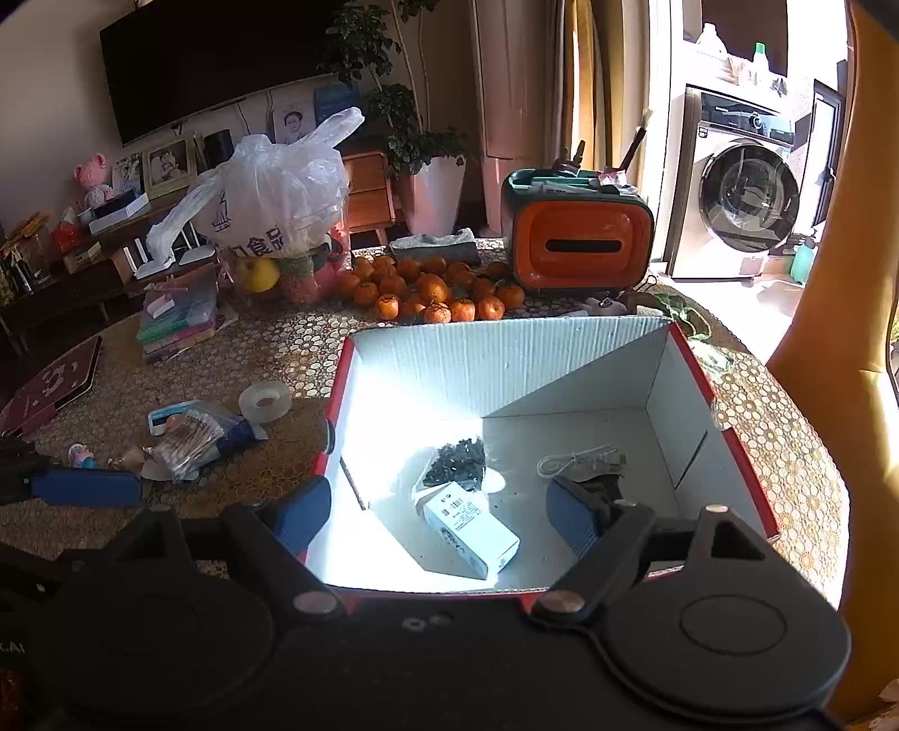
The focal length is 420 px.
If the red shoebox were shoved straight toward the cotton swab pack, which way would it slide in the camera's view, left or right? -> Left.
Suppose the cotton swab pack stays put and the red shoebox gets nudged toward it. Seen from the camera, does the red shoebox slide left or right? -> Left.
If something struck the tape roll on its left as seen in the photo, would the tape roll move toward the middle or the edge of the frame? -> The middle.
